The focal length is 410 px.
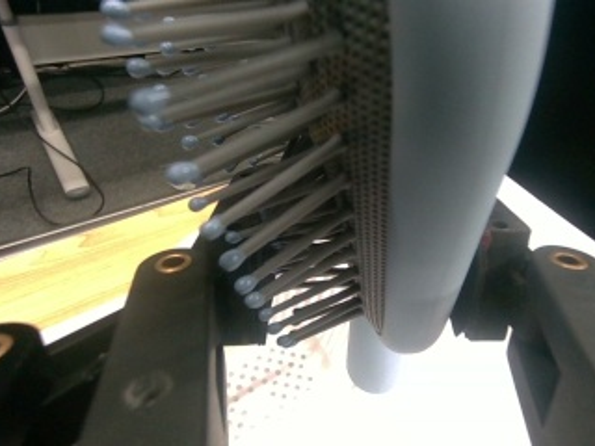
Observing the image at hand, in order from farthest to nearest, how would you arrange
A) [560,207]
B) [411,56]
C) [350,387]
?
[560,207]
[350,387]
[411,56]

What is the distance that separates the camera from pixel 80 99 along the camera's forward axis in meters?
1.643

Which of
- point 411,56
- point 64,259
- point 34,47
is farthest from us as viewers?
point 34,47

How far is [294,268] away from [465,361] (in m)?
0.302

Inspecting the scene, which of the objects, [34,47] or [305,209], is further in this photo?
[34,47]

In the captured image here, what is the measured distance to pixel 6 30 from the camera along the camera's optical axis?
3.964ft

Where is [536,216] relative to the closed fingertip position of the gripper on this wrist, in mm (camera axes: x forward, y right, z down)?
(348, 270, -3)

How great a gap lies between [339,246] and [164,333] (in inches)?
1.44

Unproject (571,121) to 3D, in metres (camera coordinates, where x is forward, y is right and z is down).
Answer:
(0.529, 0.381, -0.141)

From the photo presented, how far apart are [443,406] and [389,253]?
282 millimetres

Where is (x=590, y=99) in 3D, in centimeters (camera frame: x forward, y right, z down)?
(50.7, 39.2, -16.6)

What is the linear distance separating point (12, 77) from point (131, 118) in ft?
1.296

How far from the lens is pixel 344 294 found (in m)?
0.092

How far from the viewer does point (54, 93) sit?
5.392 feet

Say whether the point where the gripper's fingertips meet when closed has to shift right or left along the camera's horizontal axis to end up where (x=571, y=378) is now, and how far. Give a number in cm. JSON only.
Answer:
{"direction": "right", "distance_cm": 2.8}

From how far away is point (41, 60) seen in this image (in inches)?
52.37

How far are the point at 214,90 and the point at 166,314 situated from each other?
0.037 m

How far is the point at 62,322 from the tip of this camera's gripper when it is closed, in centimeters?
29.6

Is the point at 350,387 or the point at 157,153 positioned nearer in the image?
the point at 350,387

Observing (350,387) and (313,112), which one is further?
(350,387)

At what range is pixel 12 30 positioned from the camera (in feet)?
3.983

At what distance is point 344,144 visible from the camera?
66mm

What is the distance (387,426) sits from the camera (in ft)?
0.941

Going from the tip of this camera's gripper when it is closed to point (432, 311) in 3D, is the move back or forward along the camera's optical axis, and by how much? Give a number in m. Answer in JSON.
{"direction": "back", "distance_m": 0.024}

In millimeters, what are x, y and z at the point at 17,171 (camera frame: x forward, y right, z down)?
(1337, -877, -161)

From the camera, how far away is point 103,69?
182.0 centimetres

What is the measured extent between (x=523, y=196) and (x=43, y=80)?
1.851 m
